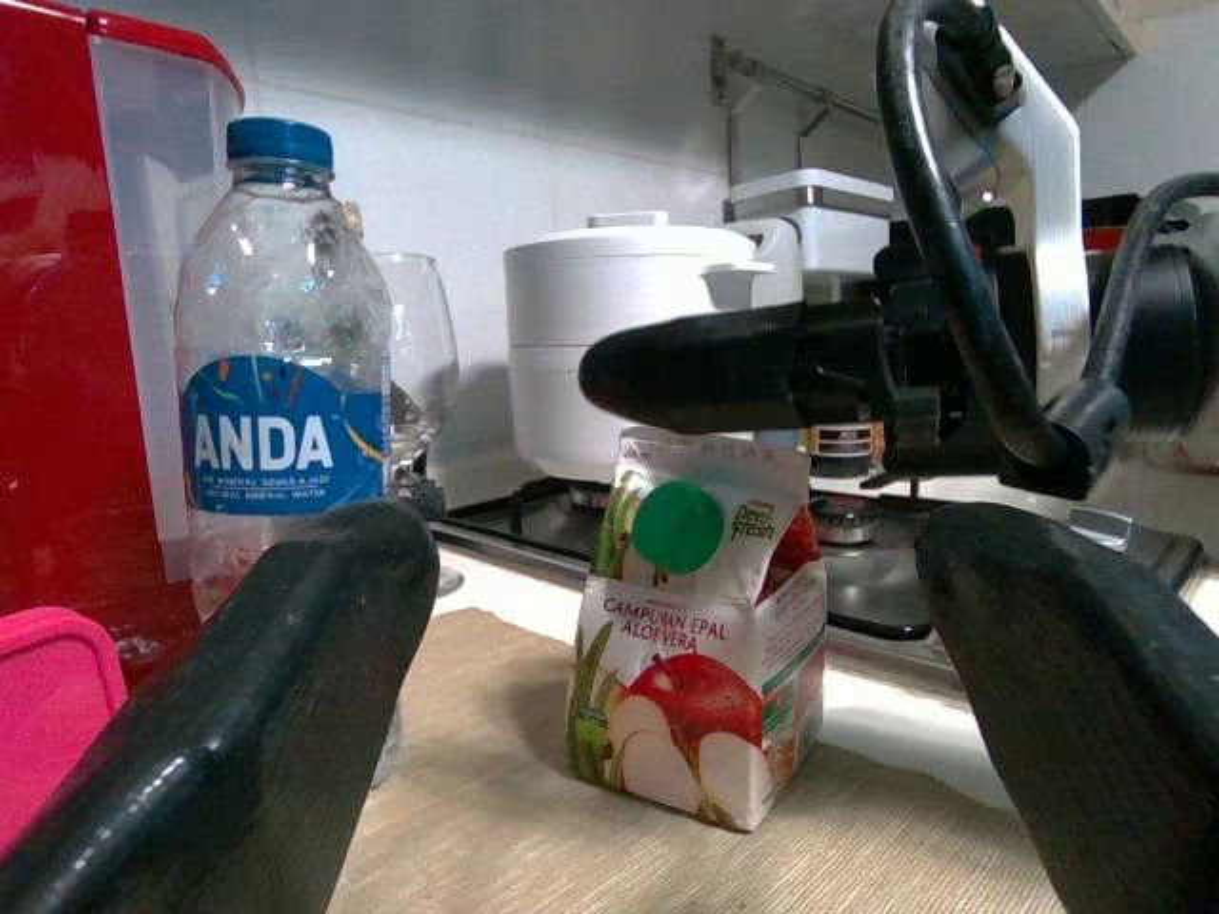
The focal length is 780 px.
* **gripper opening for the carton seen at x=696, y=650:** 3 inches.
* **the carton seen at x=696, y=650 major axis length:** 4 inches.
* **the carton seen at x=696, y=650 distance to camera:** 9 inches.
